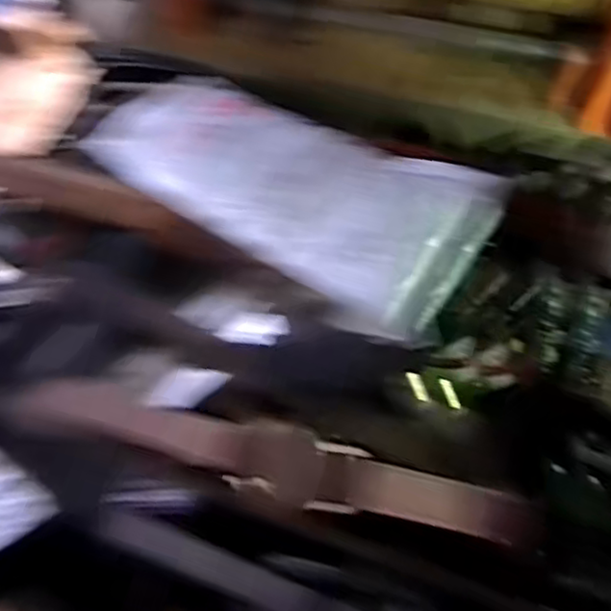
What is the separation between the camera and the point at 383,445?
0.335m

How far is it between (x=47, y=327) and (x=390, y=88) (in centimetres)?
24.3

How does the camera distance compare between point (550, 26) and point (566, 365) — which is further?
point (550, 26)

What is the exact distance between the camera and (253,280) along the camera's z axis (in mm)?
349

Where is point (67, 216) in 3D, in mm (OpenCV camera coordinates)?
(-142, -53, 378)

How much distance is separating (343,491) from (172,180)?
164 mm

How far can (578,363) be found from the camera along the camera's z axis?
332 millimetres

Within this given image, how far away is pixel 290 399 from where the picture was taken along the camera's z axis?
0.326 metres

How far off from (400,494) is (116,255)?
179 mm

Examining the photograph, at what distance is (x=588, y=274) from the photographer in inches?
13.09

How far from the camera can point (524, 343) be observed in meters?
0.337

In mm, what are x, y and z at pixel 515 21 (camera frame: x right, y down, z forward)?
(125, -171, 391)

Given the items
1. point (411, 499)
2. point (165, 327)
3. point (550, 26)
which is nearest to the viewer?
point (411, 499)

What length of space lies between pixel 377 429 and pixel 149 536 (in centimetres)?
38.5

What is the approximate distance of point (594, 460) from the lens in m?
0.331

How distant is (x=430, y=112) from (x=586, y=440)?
192 millimetres

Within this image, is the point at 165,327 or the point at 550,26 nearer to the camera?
the point at 165,327

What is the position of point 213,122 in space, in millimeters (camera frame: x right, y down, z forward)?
(-51, -100, 347)

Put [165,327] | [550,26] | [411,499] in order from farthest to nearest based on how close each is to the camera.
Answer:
[550,26] > [165,327] > [411,499]

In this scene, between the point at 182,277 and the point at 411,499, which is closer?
the point at 411,499

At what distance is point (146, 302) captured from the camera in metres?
0.351

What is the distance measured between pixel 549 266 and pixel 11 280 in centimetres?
27.6

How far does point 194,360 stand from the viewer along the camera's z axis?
34.3cm
